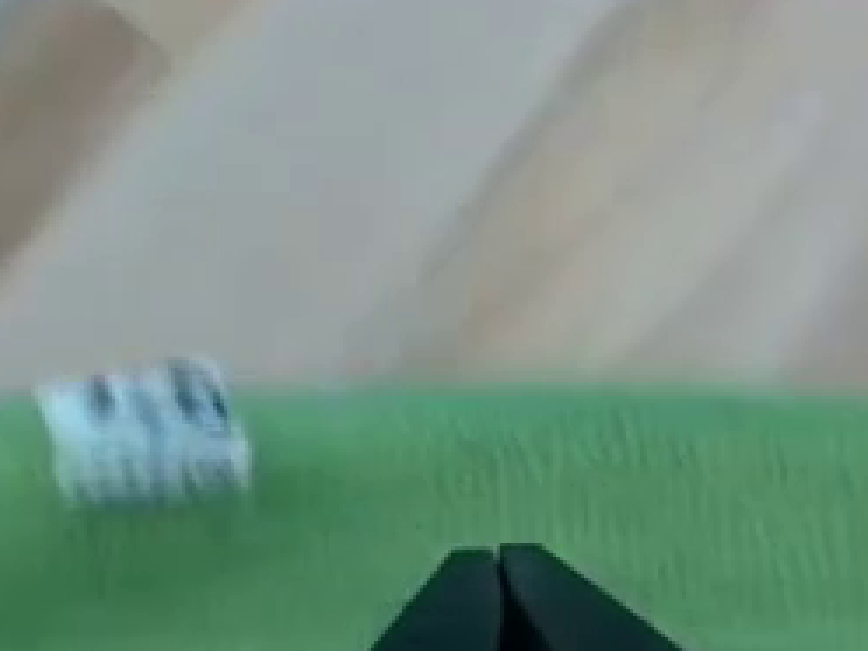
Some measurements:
The small white care tag has a width of 2.1 centimeters.
From the viewpoint of this photo, the small white care tag is 12.8 centimeters away.
